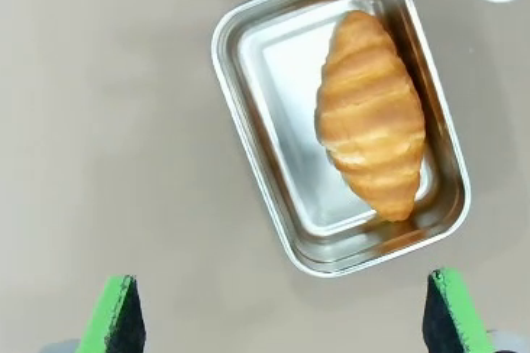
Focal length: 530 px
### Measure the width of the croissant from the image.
Just about 7.1 cm.

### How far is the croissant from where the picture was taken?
It's about 32.7 cm away.

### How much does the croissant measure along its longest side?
About 12.7 cm, I think.

